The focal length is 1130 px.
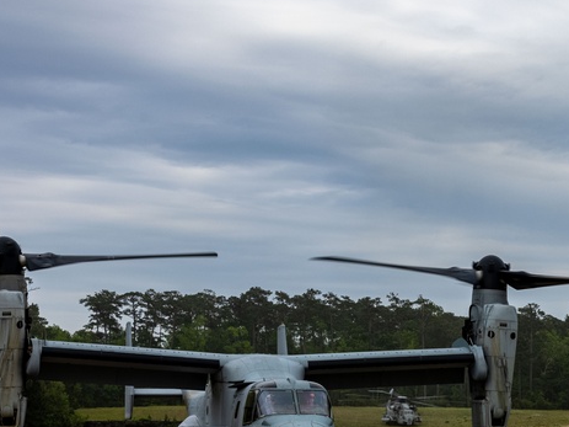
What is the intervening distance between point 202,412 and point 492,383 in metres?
7.58

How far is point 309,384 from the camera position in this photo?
26.1 m

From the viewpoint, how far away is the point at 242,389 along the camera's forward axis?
2704 centimetres

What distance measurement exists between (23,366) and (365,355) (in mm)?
8439

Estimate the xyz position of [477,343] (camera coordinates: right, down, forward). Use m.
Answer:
(4.90, 3.32, 28.29)

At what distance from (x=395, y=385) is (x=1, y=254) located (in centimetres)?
1191

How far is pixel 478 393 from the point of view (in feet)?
90.7

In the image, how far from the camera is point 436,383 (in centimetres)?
3116

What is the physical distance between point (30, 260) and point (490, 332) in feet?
37.6

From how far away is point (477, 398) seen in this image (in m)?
27.8

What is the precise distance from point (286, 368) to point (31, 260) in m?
6.75

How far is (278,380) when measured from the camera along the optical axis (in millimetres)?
25869

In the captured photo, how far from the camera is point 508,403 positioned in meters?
27.4

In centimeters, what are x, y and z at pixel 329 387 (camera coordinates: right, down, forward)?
(132, 506, 3275)

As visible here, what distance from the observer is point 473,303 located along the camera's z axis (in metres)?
28.8

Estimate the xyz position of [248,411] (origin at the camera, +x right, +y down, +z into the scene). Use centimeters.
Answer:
(-82, 458, 2613)

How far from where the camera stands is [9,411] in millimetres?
26176

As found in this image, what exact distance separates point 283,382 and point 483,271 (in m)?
6.32
